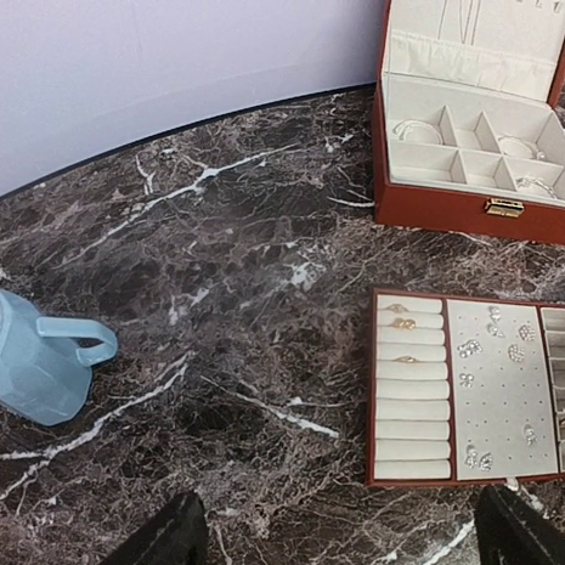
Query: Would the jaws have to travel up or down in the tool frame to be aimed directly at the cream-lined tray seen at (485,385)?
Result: down
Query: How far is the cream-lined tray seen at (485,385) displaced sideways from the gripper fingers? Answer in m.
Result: 0.11 m to the right
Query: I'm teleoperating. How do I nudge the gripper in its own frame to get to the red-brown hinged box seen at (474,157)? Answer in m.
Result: 0.15 m to the right, 0.05 m up, 0.38 m forward
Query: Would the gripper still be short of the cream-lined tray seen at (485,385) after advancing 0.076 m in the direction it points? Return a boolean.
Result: true
